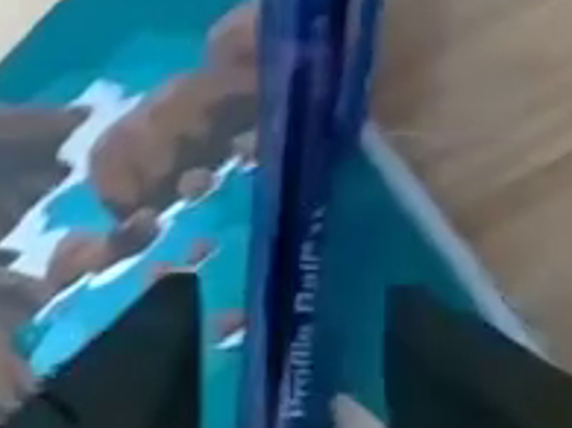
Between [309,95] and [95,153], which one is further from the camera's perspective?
[95,153]

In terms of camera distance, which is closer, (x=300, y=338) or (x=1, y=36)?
(x=300, y=338)

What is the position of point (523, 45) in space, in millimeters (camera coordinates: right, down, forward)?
(32, -23, 130)

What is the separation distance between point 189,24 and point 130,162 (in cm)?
2.4

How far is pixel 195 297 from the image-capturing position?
0.103 meters

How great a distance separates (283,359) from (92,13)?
64mm

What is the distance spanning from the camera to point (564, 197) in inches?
5.16

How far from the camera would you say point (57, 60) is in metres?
0.152

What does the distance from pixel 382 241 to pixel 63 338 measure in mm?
60

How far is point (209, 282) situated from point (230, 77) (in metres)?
0.032

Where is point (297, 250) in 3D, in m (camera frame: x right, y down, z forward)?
(0.001, 0.005, 0.121)

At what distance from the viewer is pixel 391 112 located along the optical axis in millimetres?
137

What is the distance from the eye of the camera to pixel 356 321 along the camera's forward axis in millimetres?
131

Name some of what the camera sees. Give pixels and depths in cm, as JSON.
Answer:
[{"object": "blue pen", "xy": [303, 130], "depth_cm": 11.7}]

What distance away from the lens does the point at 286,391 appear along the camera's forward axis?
0.126m

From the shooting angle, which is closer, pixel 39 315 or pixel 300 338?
pixel 300 338

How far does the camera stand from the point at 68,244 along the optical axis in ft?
0.512

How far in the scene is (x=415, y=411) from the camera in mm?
94
